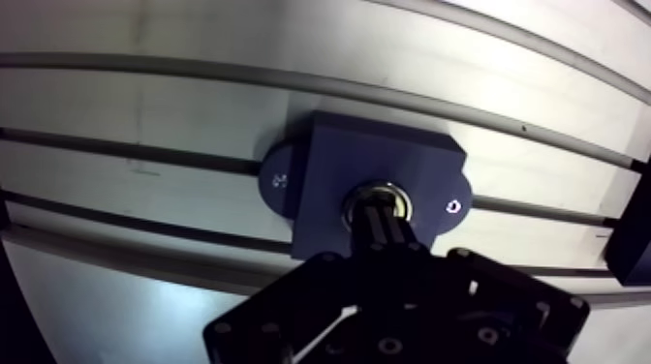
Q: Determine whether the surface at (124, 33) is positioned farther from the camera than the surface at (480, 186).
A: no
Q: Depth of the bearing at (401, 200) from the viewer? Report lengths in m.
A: 0.176 metres
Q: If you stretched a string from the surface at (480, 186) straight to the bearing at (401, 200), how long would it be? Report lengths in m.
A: 0.063 metres
